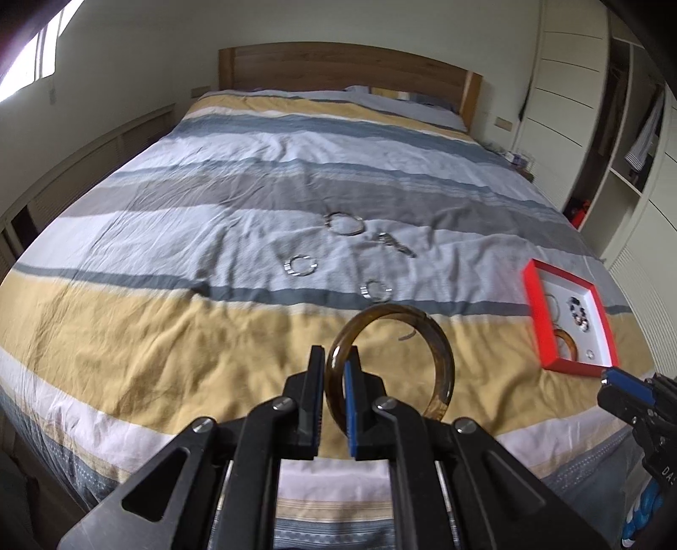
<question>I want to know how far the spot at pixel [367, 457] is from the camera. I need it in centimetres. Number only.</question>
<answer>6.5</answer>
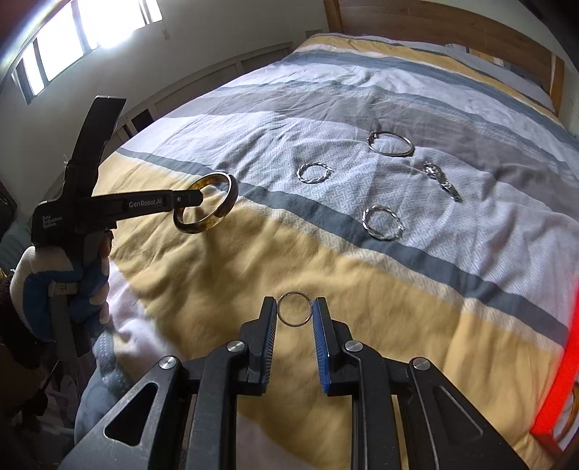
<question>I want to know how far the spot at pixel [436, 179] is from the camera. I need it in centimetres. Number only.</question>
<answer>22.3</answer>
